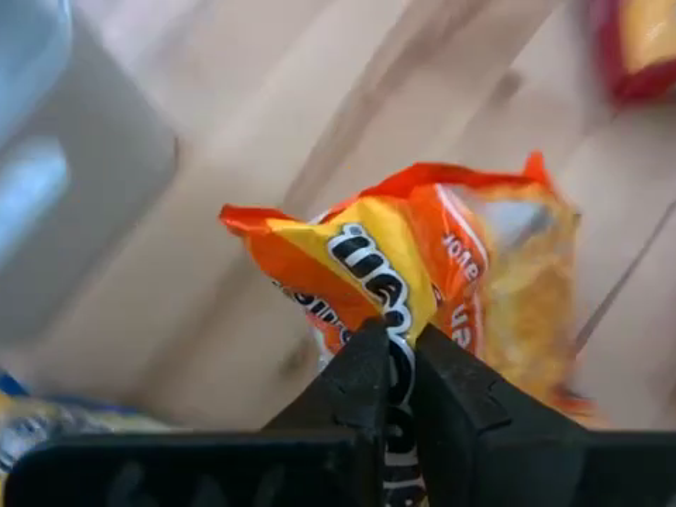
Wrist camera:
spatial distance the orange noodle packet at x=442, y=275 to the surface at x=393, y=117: 10.7 cm
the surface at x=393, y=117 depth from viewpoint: 19.5 cm
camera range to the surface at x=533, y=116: 18.7 cm
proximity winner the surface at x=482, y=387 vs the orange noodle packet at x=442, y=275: the surface at x=482, y=387
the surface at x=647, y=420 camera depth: 15.6 cm
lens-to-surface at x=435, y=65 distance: 19.8 cm
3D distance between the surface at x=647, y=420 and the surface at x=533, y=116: 12.4 cm
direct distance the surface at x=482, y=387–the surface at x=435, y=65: 16.6 cm
